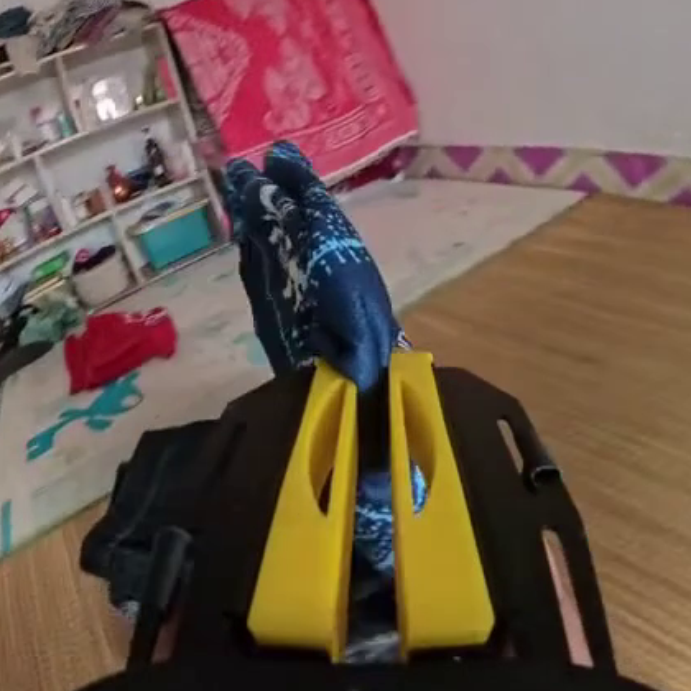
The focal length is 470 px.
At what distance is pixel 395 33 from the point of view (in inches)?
78.25

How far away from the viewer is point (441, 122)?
2.058 metres

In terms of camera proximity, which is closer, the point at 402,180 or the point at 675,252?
the point at 675,252

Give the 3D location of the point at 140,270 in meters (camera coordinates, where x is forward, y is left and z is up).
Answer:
(2.184, 1.011, 0.368)

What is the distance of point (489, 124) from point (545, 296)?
3.832ft

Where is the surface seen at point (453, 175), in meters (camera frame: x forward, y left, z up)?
(2.137, -0.509, 0.824)

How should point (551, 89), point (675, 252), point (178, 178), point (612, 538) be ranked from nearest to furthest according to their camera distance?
1. point (612, 538)
2. point (675, 252)
3. point (551, 89)
4. point (178, 178)

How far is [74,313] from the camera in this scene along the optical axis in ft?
6.258

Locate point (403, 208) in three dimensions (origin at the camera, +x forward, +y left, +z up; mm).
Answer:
(1932, -242, 585)

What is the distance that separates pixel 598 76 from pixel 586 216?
1.782ft

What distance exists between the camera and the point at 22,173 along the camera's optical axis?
187.4cm

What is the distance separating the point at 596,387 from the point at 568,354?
0.114 m

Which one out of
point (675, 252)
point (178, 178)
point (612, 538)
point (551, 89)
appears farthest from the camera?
point (178, 178)

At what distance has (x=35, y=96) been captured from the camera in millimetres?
1822

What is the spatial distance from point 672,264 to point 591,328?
0.387 m

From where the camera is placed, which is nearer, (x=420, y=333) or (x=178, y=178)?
(x=420, y=333)

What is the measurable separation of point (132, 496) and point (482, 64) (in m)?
1.998

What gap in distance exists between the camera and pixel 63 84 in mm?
1757

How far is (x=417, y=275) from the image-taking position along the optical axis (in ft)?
4.411

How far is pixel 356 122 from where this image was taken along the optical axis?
2.082m

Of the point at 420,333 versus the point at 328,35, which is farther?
the point at 328,35

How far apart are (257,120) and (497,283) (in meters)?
1.376

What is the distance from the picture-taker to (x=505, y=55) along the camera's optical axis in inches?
63.81
